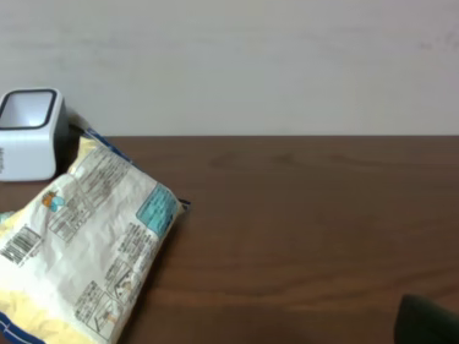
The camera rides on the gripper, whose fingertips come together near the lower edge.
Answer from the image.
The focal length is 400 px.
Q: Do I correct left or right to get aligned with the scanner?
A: left
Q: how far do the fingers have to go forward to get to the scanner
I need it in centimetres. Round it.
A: 40 centimetres
